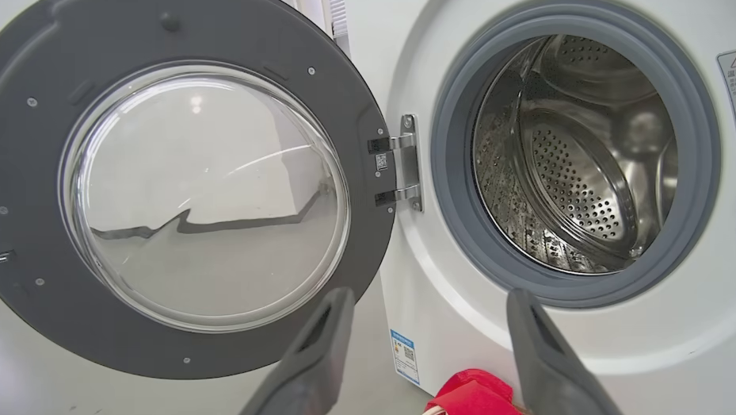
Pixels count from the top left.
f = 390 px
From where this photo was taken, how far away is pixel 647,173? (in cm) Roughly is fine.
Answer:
around 65 centimeters
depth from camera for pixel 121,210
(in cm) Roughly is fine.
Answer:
around 43 centimeters
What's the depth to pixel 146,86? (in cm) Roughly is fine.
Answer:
around 43 centimeters
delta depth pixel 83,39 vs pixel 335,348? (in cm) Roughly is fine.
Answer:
around 32 centimeters
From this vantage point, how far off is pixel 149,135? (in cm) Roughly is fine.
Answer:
around 43 centimeters
